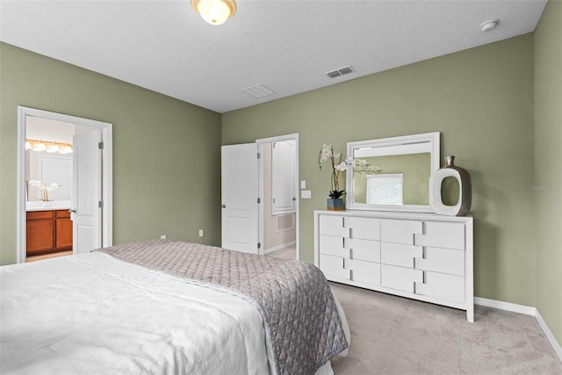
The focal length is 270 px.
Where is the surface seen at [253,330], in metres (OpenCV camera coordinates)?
(-0.11, 0.58, 1.11)

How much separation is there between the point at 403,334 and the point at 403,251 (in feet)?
2.67

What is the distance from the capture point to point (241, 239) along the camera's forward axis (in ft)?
15.3

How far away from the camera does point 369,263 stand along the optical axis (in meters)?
2.99

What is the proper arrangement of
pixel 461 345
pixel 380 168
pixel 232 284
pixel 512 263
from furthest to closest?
1. pixel 380 168
2. pixel 512 263
3. pixel 461 345
4. pixel 232 284

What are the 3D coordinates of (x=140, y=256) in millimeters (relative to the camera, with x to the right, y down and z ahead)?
(-1018, 498, 1971)

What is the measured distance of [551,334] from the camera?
2.07 metres

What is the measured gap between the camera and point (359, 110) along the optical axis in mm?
3551

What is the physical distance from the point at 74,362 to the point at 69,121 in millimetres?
3255

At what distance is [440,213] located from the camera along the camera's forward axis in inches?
109

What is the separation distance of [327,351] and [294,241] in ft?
14.5

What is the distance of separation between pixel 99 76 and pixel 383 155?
3.65m

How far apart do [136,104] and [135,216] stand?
156 cm

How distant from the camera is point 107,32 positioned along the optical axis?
2.51 meters

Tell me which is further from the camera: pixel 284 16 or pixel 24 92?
pixel 24 92

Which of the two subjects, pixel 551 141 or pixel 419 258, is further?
pixel 419 258

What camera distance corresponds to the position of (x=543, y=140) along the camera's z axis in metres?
2.25

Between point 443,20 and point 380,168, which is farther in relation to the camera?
point 380,168

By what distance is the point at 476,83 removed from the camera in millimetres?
2801

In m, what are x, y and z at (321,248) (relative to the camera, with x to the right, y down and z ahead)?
(0.50, 0.74, 3.32)

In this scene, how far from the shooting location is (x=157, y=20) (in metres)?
2.34

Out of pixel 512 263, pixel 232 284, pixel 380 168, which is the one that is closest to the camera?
pixel 232 284

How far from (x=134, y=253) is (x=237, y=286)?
1156mm
